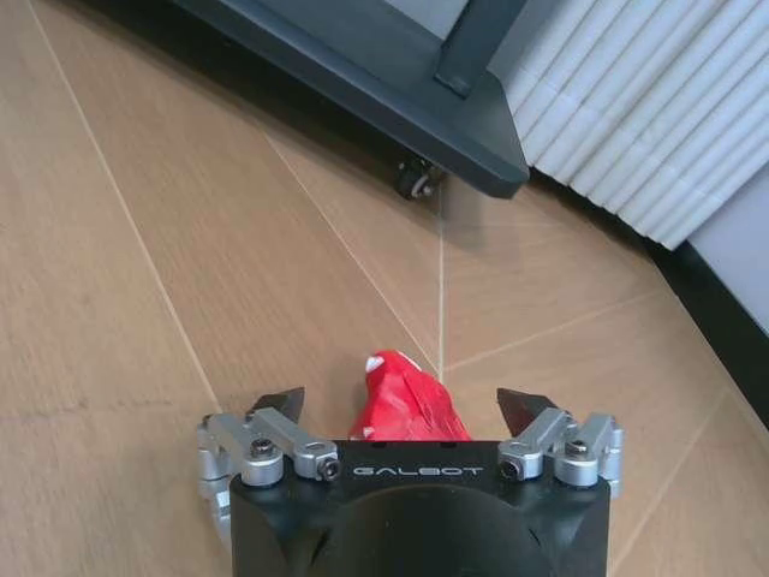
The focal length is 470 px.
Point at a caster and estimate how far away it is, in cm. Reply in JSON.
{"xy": [421, 177], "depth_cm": 42.5}
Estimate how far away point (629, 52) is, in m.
0.58
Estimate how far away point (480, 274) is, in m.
0.42
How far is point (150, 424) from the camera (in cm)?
18.4
